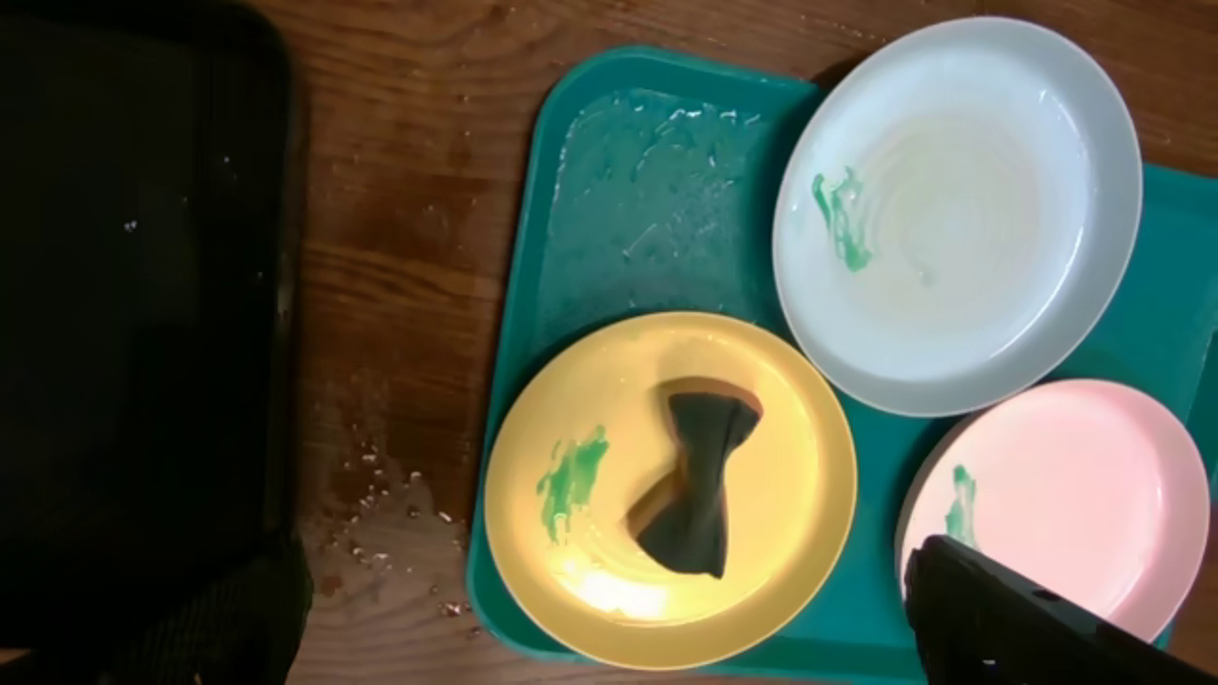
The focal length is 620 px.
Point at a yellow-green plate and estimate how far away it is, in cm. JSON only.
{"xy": [571, 497], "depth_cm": 31.9}
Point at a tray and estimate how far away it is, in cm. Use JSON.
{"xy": [609, 191], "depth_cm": 29.8}
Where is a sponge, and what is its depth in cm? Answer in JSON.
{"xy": [697, 476], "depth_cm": 29.9}
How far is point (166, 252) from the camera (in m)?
0.275
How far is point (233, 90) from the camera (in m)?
0.268
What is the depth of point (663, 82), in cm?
28.8
